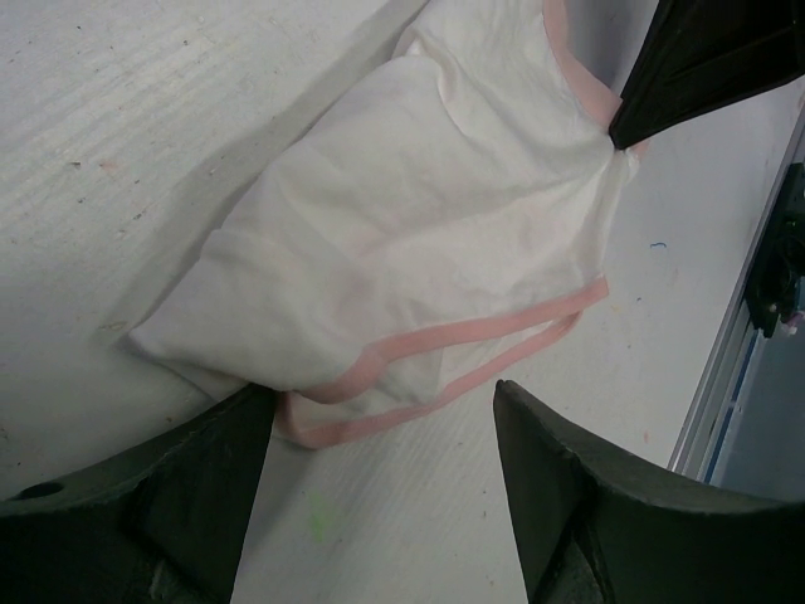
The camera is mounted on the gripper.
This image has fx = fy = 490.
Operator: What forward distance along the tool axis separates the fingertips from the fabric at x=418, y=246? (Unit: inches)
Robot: 2.1 in
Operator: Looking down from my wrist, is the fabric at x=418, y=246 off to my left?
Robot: No
